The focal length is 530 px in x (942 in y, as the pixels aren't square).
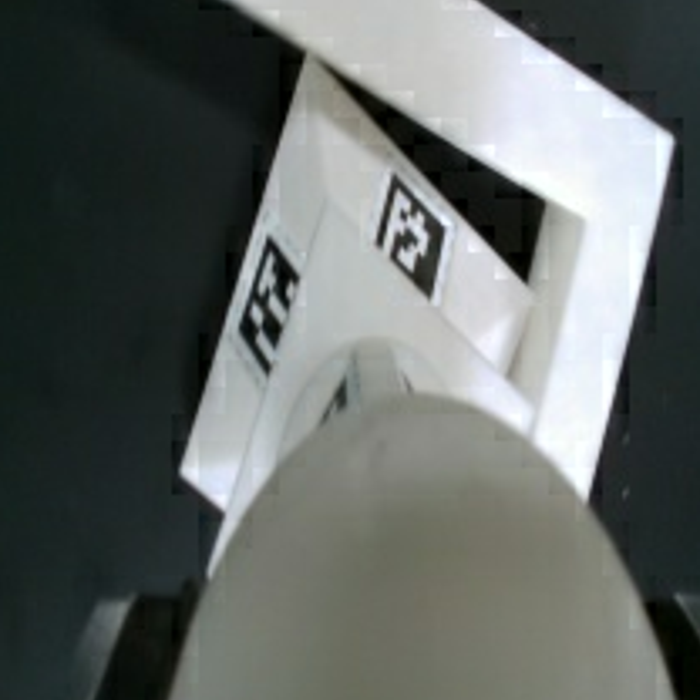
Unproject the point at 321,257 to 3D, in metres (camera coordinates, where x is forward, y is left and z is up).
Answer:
(0.122, 0.007, 0.012)

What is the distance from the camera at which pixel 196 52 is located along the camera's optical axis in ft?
0.555

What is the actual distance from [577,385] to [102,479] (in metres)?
0.158

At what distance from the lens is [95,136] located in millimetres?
172

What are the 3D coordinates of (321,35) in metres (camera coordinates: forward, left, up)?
(0.143, 0.008, 0.047)

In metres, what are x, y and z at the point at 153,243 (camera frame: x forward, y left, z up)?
(0.177, 0.064, 0.020)

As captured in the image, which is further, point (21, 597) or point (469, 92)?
point (21, 597)

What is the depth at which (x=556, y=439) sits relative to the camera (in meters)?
0.160

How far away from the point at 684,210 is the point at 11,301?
22.7cm

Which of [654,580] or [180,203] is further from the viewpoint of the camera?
[654,580]

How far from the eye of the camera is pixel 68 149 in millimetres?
172

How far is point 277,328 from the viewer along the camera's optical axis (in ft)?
0.549

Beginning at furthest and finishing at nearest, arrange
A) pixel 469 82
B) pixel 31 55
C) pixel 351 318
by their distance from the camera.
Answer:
pixel 31 55, pixel 469 82, pixel 351 318

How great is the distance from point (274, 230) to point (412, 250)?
0.043m

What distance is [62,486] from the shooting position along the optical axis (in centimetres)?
18.7

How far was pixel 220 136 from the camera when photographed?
6.81 inches

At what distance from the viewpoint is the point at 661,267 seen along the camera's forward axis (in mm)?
184

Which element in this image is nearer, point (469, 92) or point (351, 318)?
point (351, 318)

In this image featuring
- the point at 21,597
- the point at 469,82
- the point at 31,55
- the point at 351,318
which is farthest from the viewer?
the point at 21,597

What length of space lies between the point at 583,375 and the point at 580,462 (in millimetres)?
16

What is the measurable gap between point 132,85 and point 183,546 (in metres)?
0.089

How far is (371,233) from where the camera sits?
6.46 inches

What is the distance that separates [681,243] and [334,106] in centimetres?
12.4
